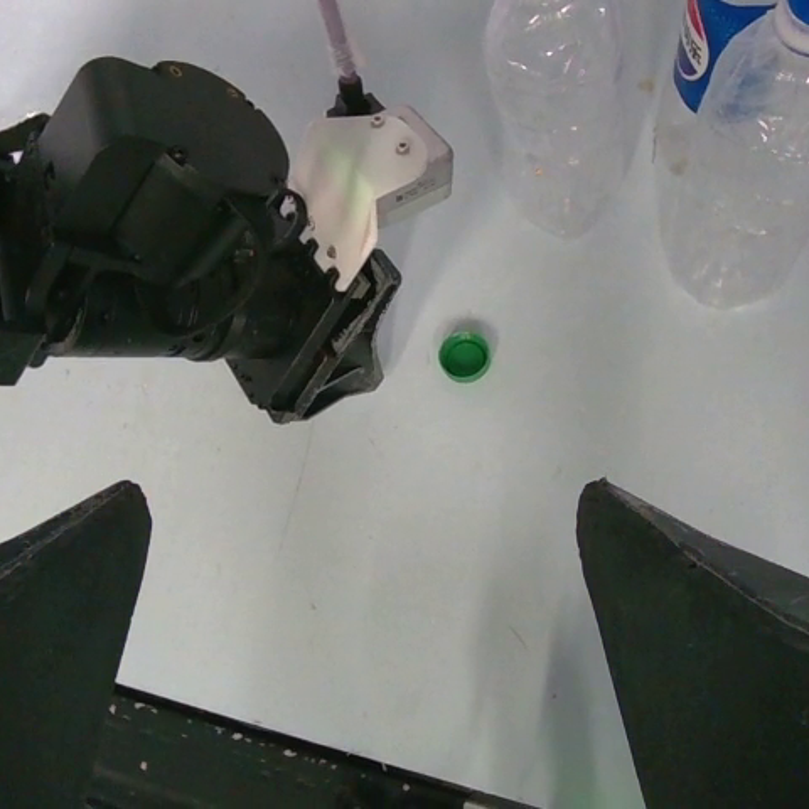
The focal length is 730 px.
Prompt: Comparing closeness to the camera, which of these claims is accurate: the labelled bottle at (x=801, y=76) is nearer or the green cap at (x=464, y=354) is nearer?
Response: the labelled bottle is nearer

Prompt: If a robot that mixes up left and right were told to grab the one on the left in this view, which of the labelled bottle at (x=801, y=76) or the green cap at (x=464, y=354) would it grab?
Response: the labelled bottle

Prompt: Would `dist(the labelled bottle at (x=801, y=76)) > dist(the green cap at (x=464, y=354))` evaluate to true, with dist measured from the camera?
Response: no

Prompt: If you pull the labelled bottle at (x=801, y=76) toward the centre of the photo, on which side of it are you, right or left?
Response: left

